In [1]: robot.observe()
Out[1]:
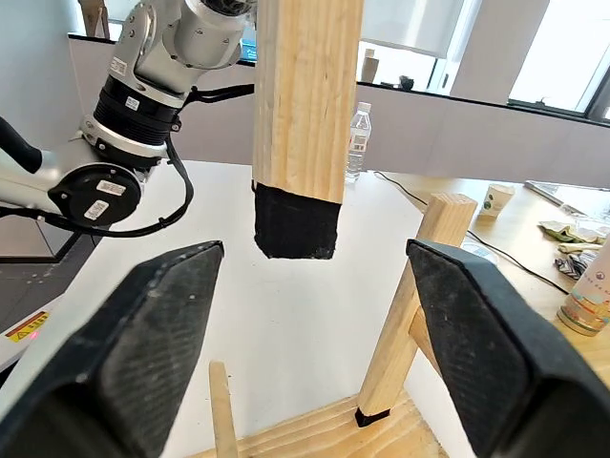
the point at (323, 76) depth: 0.106 meters.
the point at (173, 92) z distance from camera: 0.266 meters.
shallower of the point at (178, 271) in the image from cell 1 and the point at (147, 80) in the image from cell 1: The point at (178, 271) in the image from cell 1.
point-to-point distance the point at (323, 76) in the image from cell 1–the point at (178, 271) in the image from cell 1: 0.083 meters.
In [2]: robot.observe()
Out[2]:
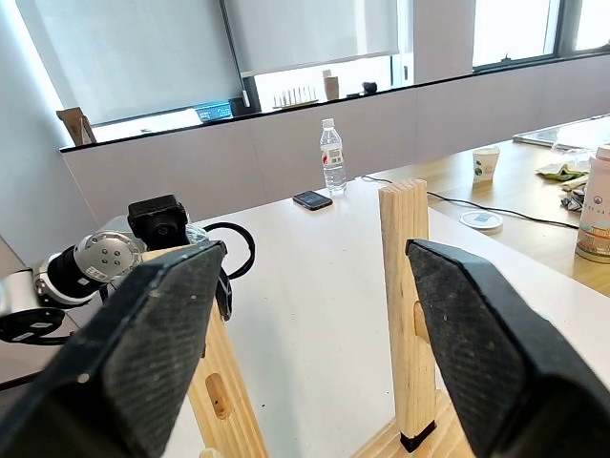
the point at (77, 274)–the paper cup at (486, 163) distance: 0.881 meters.
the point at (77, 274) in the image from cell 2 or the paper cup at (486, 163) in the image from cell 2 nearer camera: The point at (77, 274) in the image from cell 2.
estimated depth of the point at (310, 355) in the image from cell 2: 0.375 meters.
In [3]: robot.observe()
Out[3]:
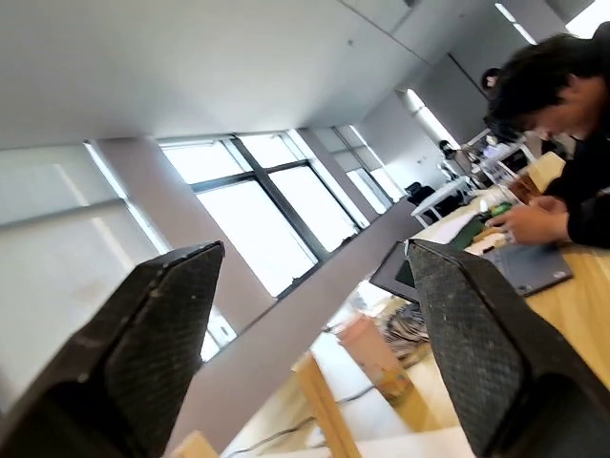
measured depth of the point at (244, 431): 0.938 meters.
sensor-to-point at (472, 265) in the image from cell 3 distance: 0.068 meters.
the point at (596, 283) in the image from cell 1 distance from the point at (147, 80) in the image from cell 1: 0.634 meters.
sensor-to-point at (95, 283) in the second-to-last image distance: 0.335 meters.
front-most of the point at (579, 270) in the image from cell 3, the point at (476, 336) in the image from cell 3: The point at (476, 336) in the image from cell 3.
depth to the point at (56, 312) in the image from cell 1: 0.366 meters.
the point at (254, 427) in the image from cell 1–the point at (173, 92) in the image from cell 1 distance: 0.326 meters.
